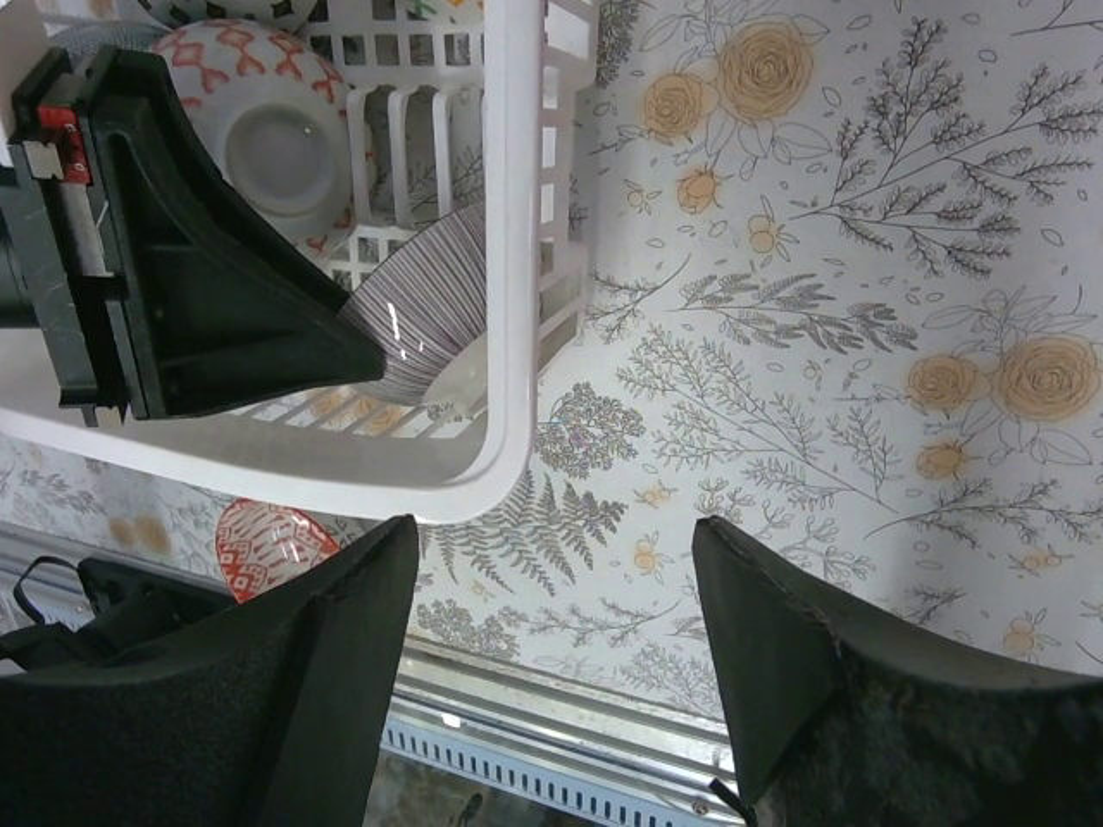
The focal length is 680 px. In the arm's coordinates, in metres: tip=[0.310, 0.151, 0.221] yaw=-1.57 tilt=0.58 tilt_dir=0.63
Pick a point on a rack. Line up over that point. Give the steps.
Rack: at (509, 259)
Going straight down, the gripper lands at: (717, 297)
Offset right in the picture ≈ -0.042 m
Offset up in the picture ≈ 0.040 m
Picture right, in the arm's axes = (cos(yaw), sin(yaw)) = (cos(-1.57), sin(-1.57)) = (0.001, -1.000)
Picture up, in the arm's axes = (-sin(yaw), cos(yaw)) = (1.000, 0.001)
Move = offset right · picture right + offset up · picture up = -0.042 · (0.001, -1.000) + 0.040 · (1.000, 0.001) = (0.040, 0.042) m
Target = tip + move = (0.310, 0.151) + (0.040, 0.042) = (0.350, 0.193) m
Distance to move = √(0.040² + 0.042²) = 0.058 m
Lined up before the move (within 0.02 m)? 0.058 ≥ 0.02, so no
